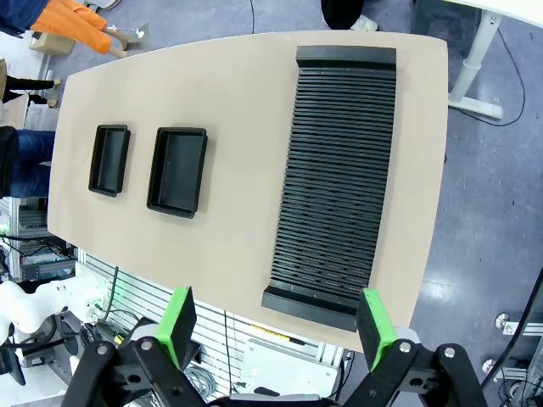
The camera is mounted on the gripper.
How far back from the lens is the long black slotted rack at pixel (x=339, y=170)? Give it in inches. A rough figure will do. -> 20
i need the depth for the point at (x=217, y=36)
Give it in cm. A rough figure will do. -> 162
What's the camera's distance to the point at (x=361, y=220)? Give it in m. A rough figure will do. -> 0.49
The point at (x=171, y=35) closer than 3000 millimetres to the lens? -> Yes
